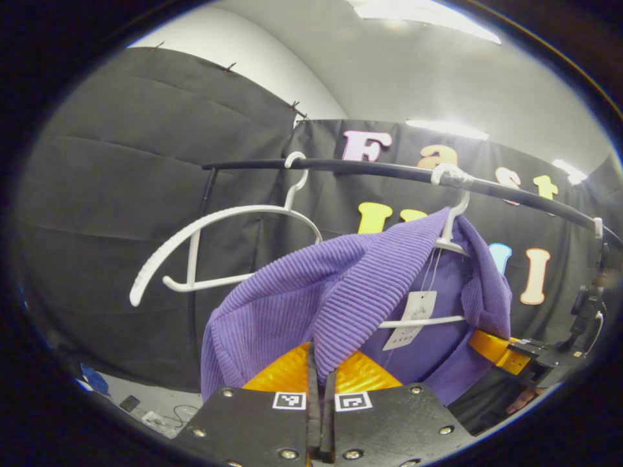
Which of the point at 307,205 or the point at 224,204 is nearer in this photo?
the point at 224,204

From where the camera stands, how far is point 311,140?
3.854 feet

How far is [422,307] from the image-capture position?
17.6 centimetres

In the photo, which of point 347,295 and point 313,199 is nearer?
point 347,295

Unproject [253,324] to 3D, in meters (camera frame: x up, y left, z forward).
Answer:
(-0.082, 0.047, 0.146)

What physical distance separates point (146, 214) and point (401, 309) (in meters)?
0.895

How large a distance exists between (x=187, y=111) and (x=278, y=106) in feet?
2.182

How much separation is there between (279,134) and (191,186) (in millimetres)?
695

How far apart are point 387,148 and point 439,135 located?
352 mm

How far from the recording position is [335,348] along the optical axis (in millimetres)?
99

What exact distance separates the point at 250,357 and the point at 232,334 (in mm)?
29

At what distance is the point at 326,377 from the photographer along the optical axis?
0.269ft

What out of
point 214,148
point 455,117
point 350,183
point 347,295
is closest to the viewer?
point 347,295

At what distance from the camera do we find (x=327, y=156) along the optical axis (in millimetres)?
1113

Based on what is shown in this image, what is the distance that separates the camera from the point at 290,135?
1.248 m

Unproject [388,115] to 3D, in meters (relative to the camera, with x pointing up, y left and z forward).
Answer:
(1.900, -1.072, 2.340)

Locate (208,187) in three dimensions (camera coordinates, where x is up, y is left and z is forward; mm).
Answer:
(123, 242, 435)

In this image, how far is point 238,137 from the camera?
0.947 meters

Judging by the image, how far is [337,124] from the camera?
1.167 meters

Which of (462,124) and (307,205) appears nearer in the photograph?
(307,205)

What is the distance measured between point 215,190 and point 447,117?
112.36 inches

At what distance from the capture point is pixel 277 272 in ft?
0.487

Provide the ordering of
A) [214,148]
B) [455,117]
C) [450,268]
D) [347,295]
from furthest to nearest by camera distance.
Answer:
1. [455,117]
2. [214,148]
3. [450,268]
4. [347,295]
